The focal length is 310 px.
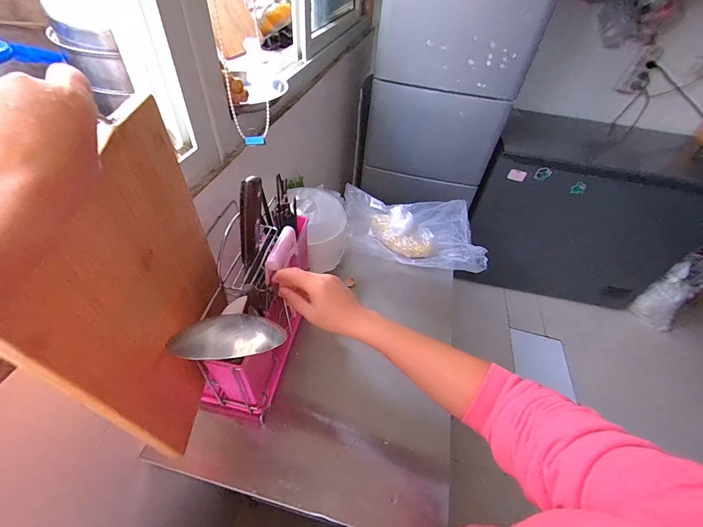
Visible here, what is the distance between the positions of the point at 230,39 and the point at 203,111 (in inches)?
38.04

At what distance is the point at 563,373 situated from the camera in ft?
5.585

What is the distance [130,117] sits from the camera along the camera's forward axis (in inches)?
11.11

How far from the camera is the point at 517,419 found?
31.6 centimetres

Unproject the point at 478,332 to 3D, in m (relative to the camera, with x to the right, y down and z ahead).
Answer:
(0.706, 0.382, 1.738)

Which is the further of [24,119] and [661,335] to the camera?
[661,335]

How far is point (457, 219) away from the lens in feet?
3.080

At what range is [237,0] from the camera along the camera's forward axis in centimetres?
128.9

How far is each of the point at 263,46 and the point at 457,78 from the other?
821 millimetres

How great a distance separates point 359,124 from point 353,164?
16.7cm

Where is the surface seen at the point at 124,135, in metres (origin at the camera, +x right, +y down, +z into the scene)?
(-0.197, -0.111, 0.272)

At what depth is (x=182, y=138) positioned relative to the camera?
1.669 ft

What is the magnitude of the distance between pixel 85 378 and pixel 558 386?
2.111 metres

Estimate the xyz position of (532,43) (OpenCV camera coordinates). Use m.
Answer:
(0.589, -0.719, 1.022)

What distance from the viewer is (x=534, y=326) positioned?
1706 mm

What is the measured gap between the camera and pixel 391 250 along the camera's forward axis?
857mm

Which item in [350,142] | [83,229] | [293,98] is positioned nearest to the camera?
[83,229]

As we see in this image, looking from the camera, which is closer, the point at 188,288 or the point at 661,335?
the point at 188,288

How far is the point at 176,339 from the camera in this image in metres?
0.294

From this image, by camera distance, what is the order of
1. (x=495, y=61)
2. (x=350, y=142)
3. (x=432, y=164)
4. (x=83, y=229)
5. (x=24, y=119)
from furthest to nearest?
(x=432, y=164), (x=350, y=142), (x=495, y=61), (x=83, y=229), (x=24, y=119)

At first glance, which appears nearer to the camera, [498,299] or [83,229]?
[83,229]

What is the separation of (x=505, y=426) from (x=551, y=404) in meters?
0.051

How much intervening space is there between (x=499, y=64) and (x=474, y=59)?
9.5 cm
